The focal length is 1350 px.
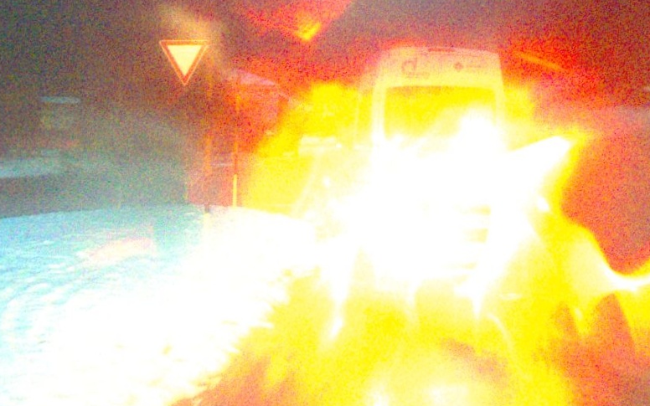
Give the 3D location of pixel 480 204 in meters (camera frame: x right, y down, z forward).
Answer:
(1.27, 0.01, 10.97)

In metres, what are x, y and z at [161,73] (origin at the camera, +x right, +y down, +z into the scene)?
(-2.78, -2.12, 23.57)

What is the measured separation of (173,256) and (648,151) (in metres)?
34.0

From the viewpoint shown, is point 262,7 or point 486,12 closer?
point 262,7

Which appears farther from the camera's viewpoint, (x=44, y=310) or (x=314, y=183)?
(x=314, y=183)

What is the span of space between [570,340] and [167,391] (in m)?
3.88

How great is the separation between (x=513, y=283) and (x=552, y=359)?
61.0 inches

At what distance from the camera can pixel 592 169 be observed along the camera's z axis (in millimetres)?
45970

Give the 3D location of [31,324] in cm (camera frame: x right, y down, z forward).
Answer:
(-201, 79, 966)

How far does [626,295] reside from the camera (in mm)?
13337

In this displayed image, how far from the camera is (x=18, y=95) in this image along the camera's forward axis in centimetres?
4498

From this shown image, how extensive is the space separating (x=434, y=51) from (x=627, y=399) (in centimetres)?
1124

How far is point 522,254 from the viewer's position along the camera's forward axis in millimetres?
10922

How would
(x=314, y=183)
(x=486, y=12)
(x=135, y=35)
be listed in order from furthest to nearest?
1. (x=486, y=12)
2. (x=135, y=35)
3. (x=314, y=183)

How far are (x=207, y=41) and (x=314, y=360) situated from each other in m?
14.7

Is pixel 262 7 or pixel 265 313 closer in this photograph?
pixel 265 313

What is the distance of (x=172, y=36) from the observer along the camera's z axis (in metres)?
23.6

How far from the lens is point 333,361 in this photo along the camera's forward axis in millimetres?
9521

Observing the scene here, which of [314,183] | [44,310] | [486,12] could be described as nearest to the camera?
[44,310]

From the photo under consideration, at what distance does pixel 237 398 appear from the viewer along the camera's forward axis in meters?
8.15

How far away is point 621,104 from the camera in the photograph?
196 ft

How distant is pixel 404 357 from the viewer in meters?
10.8

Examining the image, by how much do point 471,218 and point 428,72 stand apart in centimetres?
809
